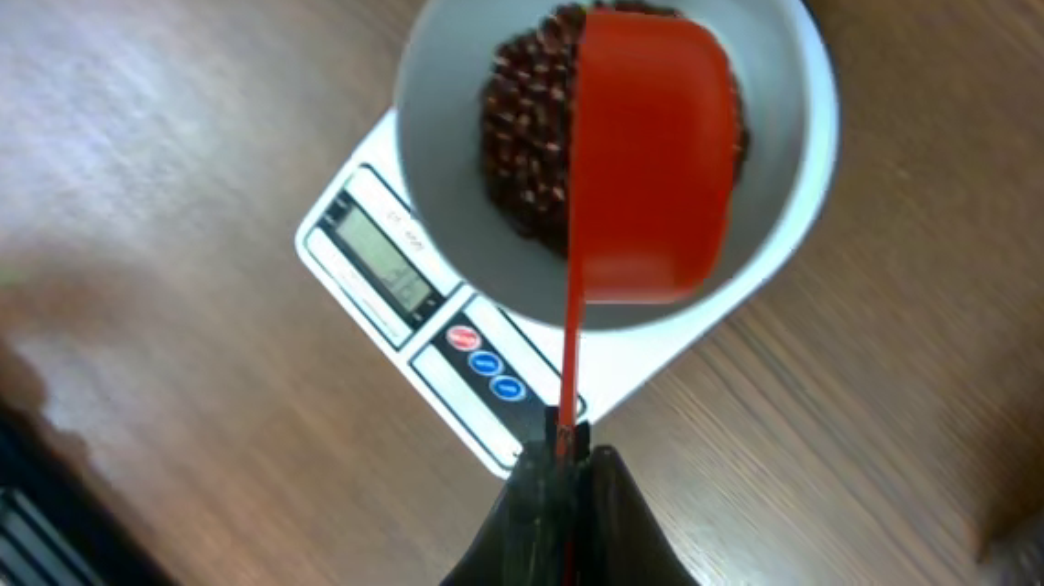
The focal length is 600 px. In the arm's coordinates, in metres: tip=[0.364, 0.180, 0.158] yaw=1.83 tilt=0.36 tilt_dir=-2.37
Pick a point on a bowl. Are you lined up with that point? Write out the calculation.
Bowl: pixel (431, 129)
Going straight down, the gripper lands at: (632, 345)
Error right in the picture: about -0.066 m
Error up in the picture: about 0.064 m
Picture right, in the arm's axes = (cos(yaw), sin(yaw)) = (cos(1.83), sin(1.83)) = (-0.256, 0.967)
Picture up, in the arm's axes = (-sin(yaw), cos(yaw)) = (-0.967, -0.256)
Move = error right * picture right + error up * picture up = -0.066 * (-0.256, 0.967) + 0.064 * (-0.967, -0.256) = (-0.045, -0.080) m
New position = tip + move = (0.364, 0.180) + (-0.045, -0.080) = (0.319, 0.100) m
Length of the move = sqrt((-0.045)^2 + (-0.080)^2) = 0.092 m
Lined up (within 0.02 m)? 0.092 >= 0.02, so no
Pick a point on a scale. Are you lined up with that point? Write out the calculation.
Scale: pixel (480, 407)
Going straight down, the gripper lands at: (632, 345)
Error right in the picture: about -0.075 m
Error up in the picture: about -0.052 m
Picture right, in the arm's axes = (cos(yaw), sin(yaw)) = (cos(1.83), sin(1.83)) = (-0.256, 0.967)
Picture up, in the arm's axes = (-sin(yaw), cos(yaw)) = (-0.967, -0.256)
Move = error right * picture right + error up * picture up = -0.075 * (-0.256, 0.967) + (-0.052) * (-0.967, -0.256) = (0.069, -0.059) m
New position = tip + move = (0.364, 0.180) + (0.069, -0.059) = (0.433, 0.121) m
Length of the move = sqrt(0.069^2 + (-0.059)^2) = 0.091 m
Lined up (within 0.02 m)? 0.091 >= 0.02, so no
